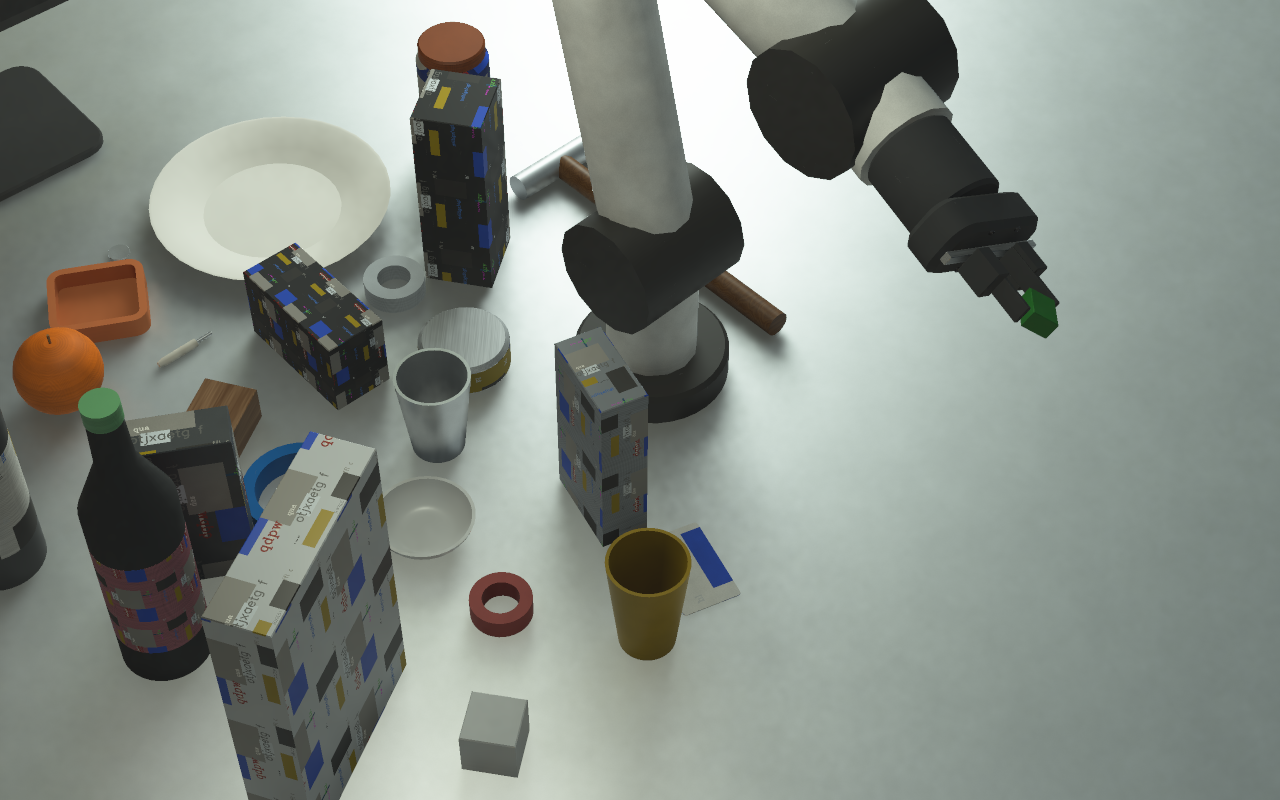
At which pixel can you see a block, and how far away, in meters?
(1039, 313), 1.472 meters

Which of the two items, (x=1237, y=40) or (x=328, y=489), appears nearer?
(x=328, y=489)

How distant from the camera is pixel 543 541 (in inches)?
71.13

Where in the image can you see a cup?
[647, 573]

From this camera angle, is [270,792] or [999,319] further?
[999,319]

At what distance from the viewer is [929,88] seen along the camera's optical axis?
153.2cm

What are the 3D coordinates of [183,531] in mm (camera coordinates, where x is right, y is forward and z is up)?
(-354, 1618, -102)

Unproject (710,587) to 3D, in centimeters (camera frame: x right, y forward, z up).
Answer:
(6.0, 177.4, -15.9)

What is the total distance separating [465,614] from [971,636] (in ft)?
1.391

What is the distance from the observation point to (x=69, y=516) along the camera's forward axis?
1823 millimetres

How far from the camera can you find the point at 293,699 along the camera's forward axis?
1.476m

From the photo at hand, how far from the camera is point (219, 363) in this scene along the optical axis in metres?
1.944

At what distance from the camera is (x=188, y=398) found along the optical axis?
1.915 m

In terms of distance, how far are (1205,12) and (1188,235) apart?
362 mm

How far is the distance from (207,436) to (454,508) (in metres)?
0.250

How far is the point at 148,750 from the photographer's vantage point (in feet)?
5.465

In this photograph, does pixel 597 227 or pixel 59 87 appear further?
pixel 59 87

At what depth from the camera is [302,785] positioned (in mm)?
1545

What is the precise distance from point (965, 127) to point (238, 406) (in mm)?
814
